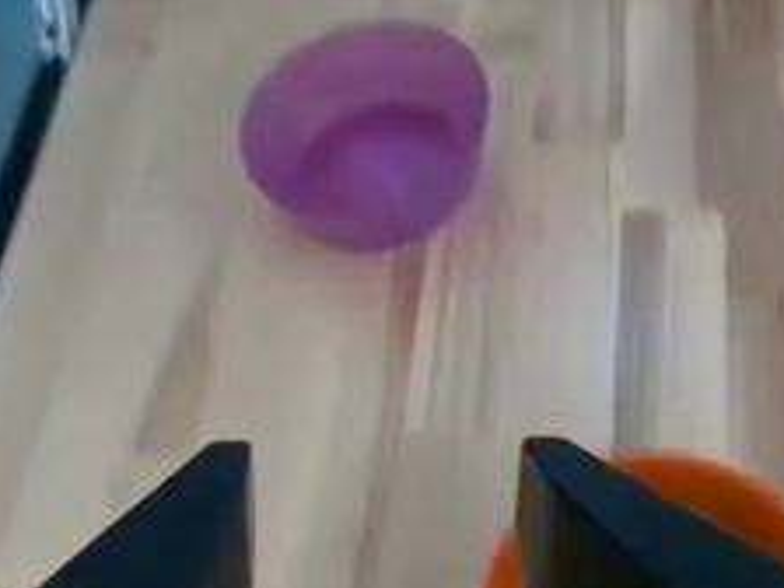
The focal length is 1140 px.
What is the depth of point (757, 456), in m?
0.448
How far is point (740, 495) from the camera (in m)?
0.388
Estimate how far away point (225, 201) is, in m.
0.589
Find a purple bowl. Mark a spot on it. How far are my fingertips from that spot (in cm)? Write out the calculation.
Where the fingertips would meet: at (401, 484), depth ~ 10.9 cm
Purple bowl: at (365, 110), depth ~ 59.0 cm
Forward = object depth - fingertip depth = 59.0 - 10.9 = 48.1 cm
Right of the fingertips ~ 2.8 cm
Down from the fingertips ~ -11.2 cm
Distance = sqrt(forward**2 + right**2 + down**2) = sqrt(48.1**2 + 2.8**2 + (-11.2)**2) = 49.5 cm
